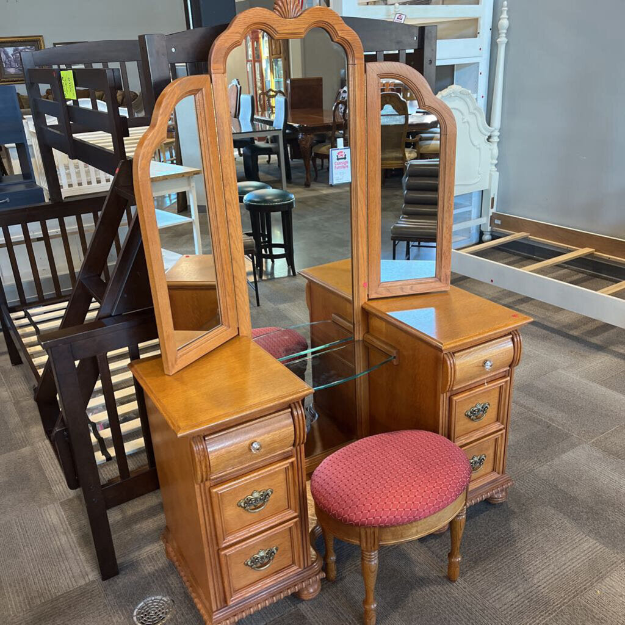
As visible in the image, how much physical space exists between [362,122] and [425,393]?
0.84 m

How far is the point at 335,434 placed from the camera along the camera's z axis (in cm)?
211

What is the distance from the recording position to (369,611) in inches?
63.7

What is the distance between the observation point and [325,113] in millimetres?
1819

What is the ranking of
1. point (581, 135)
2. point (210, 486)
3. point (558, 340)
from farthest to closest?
point (581, 135) → point (558, 340) → point (210, 486)

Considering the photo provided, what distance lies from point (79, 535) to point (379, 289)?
1340 mm

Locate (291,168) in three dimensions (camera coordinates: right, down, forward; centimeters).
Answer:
(-7, -45, 187)

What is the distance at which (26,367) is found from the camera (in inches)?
116

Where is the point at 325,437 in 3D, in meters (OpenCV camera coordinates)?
(0.05, 0.44, 2.08)

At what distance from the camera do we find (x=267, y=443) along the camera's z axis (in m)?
1.49

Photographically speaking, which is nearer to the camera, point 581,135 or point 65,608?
point 65,608

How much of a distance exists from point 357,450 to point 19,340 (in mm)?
1927

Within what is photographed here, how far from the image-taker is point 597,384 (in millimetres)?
2859

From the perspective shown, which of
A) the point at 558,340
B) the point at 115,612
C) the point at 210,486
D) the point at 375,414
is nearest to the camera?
the point at 210,486

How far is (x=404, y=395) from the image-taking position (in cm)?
192

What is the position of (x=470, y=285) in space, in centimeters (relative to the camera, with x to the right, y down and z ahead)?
(110, -19, 417)

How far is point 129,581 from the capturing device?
6.10 ft

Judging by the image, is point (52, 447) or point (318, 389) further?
point (52, 447)

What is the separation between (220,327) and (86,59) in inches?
45.2

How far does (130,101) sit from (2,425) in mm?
1578

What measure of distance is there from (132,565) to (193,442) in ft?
2.60

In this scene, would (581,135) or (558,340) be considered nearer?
(558,340)

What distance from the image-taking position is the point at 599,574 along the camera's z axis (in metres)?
1.81
